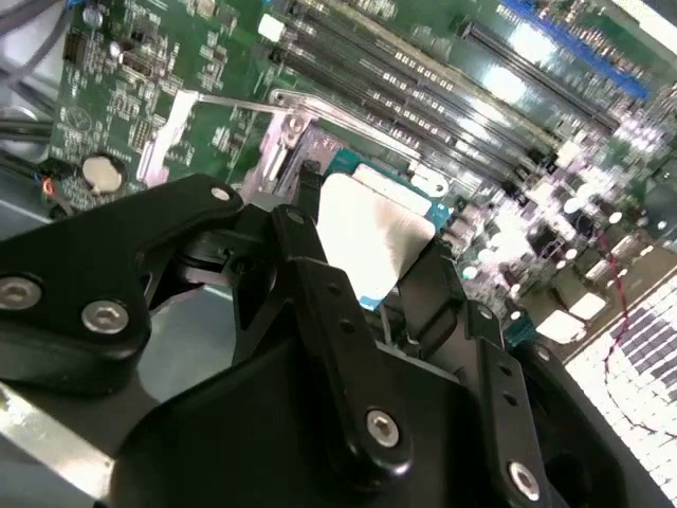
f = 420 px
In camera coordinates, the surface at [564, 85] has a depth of 19.5 cm.
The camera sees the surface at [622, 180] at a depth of 22.1 cm.
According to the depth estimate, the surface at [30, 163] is 24.0 cm from the camera.
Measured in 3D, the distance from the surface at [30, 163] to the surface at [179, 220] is 21.5 cm.
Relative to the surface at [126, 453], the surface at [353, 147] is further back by 15.9 cm.
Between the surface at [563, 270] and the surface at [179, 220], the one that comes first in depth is the surface at [179, 220].
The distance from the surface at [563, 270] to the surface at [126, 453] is 25.5 cm.
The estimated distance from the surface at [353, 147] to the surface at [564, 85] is 10.3 cm.
